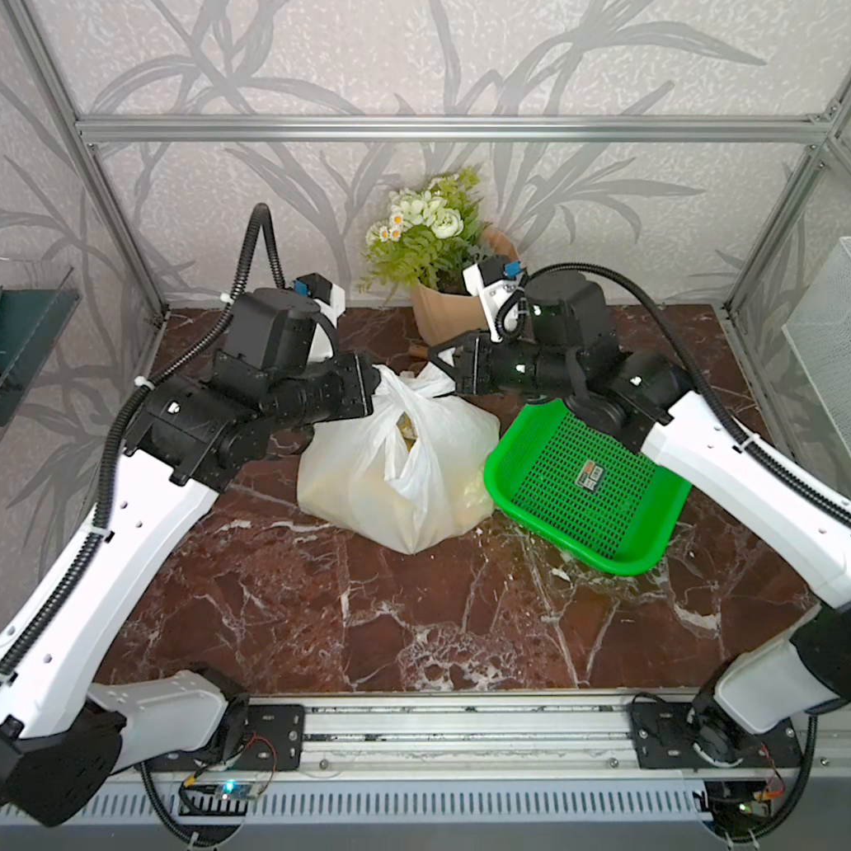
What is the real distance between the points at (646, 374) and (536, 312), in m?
0.11
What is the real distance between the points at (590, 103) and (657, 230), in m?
0.31
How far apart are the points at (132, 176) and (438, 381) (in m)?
0.69
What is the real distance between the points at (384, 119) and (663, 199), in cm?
52.0
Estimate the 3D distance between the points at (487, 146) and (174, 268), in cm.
64.7
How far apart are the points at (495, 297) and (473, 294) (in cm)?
2.3
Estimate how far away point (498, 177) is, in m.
1.06
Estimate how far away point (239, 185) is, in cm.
106.2
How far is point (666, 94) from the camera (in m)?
0.95
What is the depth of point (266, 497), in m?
0.96
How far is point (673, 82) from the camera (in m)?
0.93
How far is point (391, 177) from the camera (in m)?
1.06
